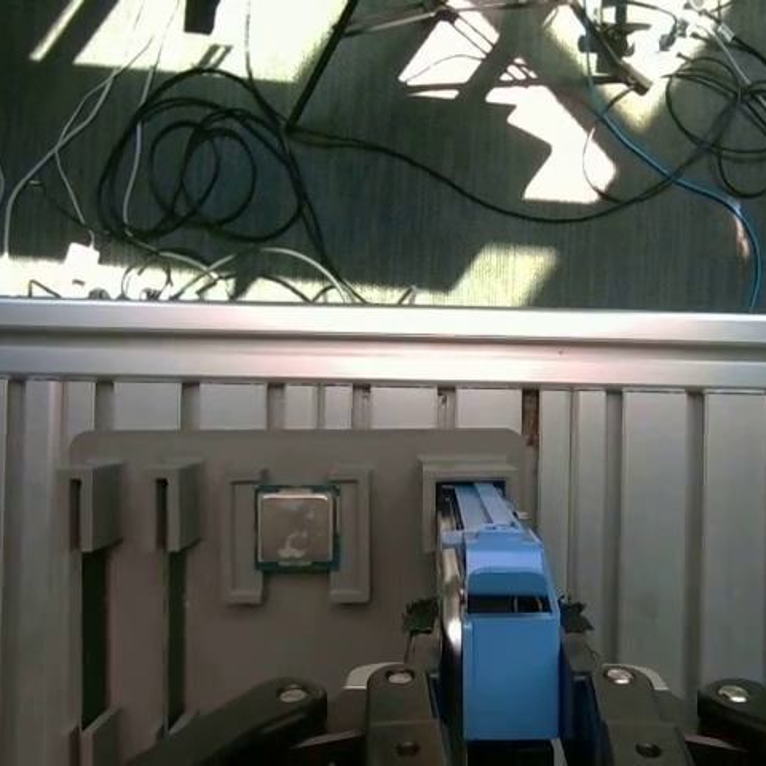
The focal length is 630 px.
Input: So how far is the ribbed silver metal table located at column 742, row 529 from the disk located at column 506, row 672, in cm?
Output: 21.3
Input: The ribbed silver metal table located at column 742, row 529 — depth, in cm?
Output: 30.0
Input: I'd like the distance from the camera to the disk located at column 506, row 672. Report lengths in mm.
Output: 129
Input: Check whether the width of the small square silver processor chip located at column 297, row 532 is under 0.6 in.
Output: No.
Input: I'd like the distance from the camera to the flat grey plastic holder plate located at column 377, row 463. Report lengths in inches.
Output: 11.2
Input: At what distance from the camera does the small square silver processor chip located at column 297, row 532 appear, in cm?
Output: 27.2
